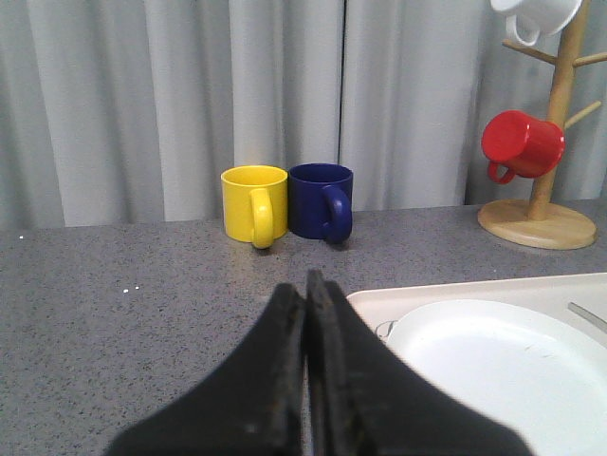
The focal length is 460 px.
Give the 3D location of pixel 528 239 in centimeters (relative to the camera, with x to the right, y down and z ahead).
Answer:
(28.7, 4.2, 59.9)

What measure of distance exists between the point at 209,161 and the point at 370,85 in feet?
0.83

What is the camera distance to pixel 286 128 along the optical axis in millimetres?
676

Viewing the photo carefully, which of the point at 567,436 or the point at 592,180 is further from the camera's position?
the point at 592,180

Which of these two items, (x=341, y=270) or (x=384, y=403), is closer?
(x=384, y=403)

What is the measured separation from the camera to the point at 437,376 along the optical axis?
1.249ft

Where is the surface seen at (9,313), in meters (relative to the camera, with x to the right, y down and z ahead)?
(-0.294, 0.107, 0.469)

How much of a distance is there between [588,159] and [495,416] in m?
0.55

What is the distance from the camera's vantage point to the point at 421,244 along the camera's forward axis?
60.8cm

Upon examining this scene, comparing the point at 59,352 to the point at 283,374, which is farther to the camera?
the point at 59,352

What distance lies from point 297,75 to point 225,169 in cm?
17.3

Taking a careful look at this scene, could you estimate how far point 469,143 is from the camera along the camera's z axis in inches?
27.23

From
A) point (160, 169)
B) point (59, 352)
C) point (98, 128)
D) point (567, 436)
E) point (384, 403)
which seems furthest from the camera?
point (160, 169)

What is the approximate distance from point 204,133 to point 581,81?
56.3 cm

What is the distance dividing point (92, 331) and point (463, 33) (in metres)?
0.57

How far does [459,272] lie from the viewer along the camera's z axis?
21.24 inches

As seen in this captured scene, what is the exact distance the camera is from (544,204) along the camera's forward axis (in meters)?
0.64

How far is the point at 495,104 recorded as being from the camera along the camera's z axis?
693mm

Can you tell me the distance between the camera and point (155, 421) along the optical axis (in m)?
0.06

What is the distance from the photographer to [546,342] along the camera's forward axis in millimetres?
407

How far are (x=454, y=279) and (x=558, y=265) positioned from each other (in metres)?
0.14

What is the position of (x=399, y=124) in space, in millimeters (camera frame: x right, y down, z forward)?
(139, -119, 679)

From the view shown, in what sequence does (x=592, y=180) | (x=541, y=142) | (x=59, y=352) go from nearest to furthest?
(x=59, y=352) → (x=541, y=142) → (x=592, y=180)
